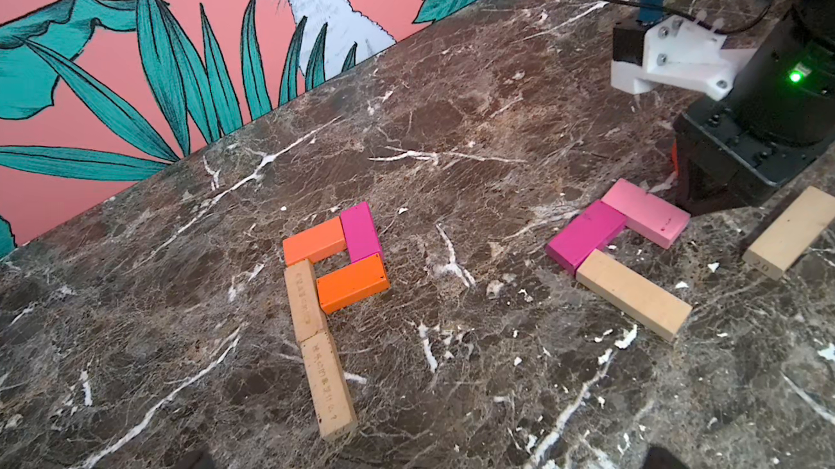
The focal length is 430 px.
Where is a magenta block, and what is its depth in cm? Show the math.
Pixel: (586, 237)
Opposite edges: (556, 261), (615, 209)
Size in the image = sqrt((615 - 556)^2 + (261 - 209)^2) = 79 px
Real size: about 6.5 cm
Distance = focal length * real size / size in the image = 430 * 6.5 / 79 = 35.4 cm
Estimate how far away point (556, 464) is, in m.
0.277
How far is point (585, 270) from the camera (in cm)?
33.0
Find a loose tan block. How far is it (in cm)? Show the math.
Pixel: (793, 231)
Opposite edges: (757, 269), (829, 194)
Size in the image = sqrt((829 - 757)^2 + (269 - 194)^2) = 104 px
Real size: about 7.9 cm
Distance = focal length * real size / size in the image = 430 * 7.9 / 104 = 32.7 cm
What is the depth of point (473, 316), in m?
0.346
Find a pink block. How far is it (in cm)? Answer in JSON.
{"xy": [645, 212], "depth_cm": 34.5}
